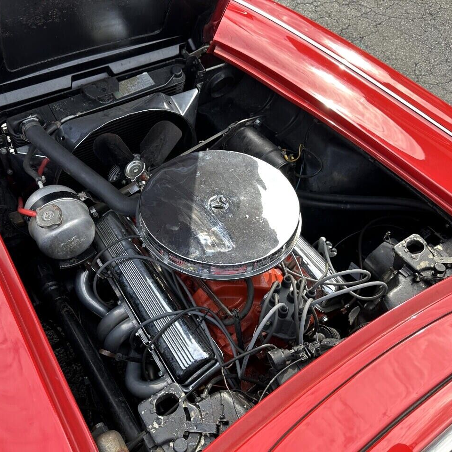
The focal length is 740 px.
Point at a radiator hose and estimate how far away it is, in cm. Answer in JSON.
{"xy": [78, 169], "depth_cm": 178.6}
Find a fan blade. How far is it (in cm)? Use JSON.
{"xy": [159, 142], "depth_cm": 192.8}
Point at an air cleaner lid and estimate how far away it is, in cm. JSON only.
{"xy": [219, 215], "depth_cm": 175.4}
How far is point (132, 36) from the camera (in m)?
1.97
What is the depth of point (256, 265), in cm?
169.8
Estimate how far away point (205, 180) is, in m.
1.82
